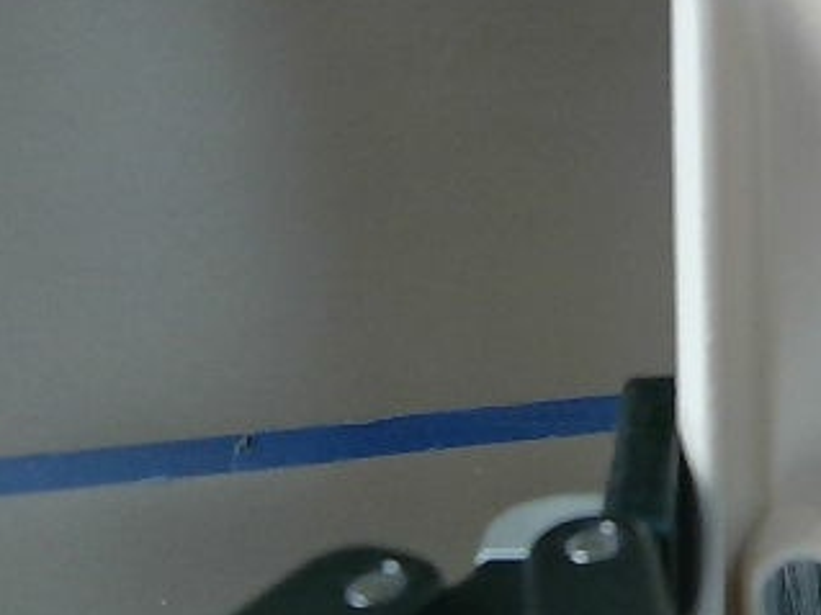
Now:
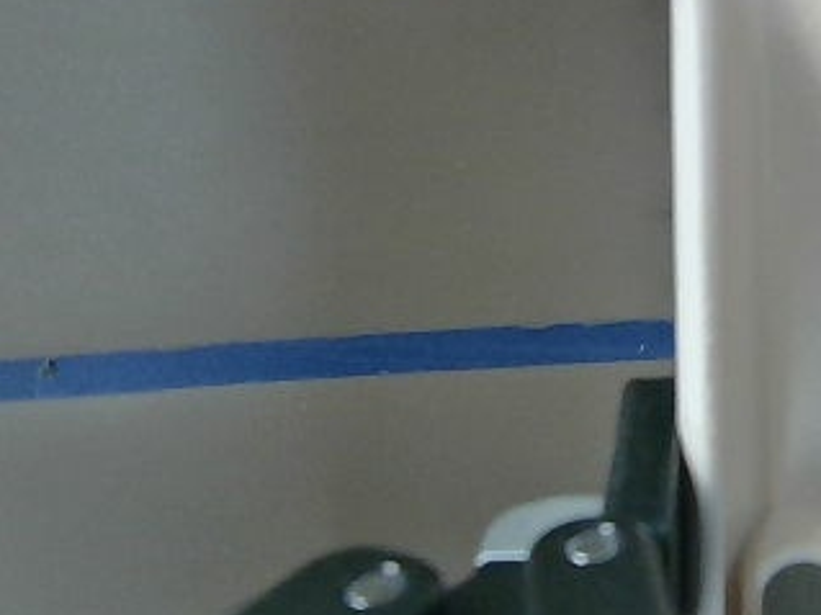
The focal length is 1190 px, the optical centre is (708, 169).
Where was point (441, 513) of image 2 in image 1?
hidden
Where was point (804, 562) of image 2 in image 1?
moved
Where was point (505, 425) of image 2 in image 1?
hidden
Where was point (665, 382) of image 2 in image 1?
on the gripper
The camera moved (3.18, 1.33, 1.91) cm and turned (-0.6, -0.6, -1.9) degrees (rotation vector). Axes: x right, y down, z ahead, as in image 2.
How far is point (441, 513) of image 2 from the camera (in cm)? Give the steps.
Same point in image 1: hidden, so can't triangulate
Depth ~ 25.3 cm
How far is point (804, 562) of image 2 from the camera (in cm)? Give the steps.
Same point in image 1: it moved, so can't triangulate
Depth ~ 14.3 cm
